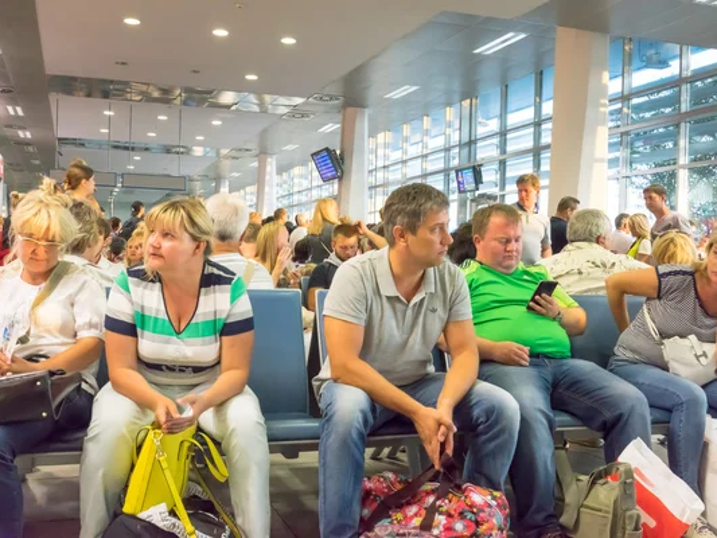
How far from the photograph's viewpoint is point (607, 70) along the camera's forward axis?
375 inches

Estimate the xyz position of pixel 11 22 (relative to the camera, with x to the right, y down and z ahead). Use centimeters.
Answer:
(-414, -295, 906)

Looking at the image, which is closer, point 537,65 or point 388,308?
point 388,308

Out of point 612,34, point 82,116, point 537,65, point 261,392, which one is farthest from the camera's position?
point 82,116

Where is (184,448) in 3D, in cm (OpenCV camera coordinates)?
(-53, 55, 232)

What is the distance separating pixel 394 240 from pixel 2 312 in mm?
1445

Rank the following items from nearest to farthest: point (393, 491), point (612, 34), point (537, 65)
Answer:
point (393, 491) < point (612, 34) < point (537, 65)

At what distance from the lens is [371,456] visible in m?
4.17

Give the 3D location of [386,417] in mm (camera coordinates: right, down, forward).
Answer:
(104, 548, 2774)

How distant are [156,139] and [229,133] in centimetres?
187

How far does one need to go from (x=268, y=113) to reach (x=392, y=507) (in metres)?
12.9

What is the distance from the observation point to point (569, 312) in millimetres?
3336

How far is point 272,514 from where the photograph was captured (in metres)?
3.19

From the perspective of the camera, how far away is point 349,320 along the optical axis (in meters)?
2.65

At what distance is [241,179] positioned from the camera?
89.2 ft

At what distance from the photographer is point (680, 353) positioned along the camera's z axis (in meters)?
3.24

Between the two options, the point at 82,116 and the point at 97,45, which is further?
the point at 82,116

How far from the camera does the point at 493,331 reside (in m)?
3.25

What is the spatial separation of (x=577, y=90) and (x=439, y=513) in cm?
818

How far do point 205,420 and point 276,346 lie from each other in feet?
2.17

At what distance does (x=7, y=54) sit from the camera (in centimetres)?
1067

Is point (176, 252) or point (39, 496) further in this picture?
point (39, 496)

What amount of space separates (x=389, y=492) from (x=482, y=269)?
3.90ft
